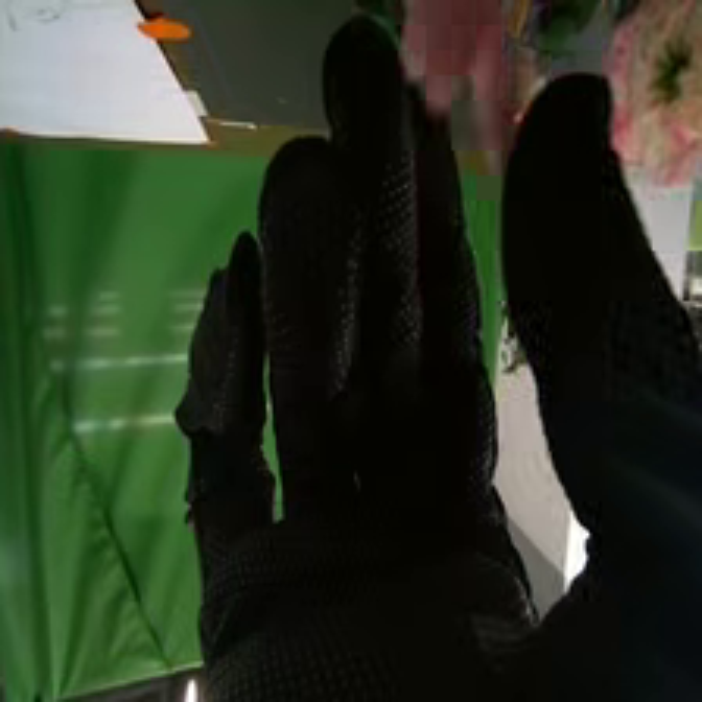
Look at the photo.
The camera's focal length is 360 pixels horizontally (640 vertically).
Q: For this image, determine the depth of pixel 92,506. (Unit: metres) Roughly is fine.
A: 1.15 metres
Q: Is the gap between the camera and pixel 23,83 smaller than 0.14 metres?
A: Nope
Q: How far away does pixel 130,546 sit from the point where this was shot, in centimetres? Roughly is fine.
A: 119 centimetres
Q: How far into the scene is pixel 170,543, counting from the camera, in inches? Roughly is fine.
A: 49 inches
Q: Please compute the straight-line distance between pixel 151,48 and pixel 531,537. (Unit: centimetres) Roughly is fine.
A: 330 centimetres
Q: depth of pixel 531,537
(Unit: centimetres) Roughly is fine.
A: 291 centimetres
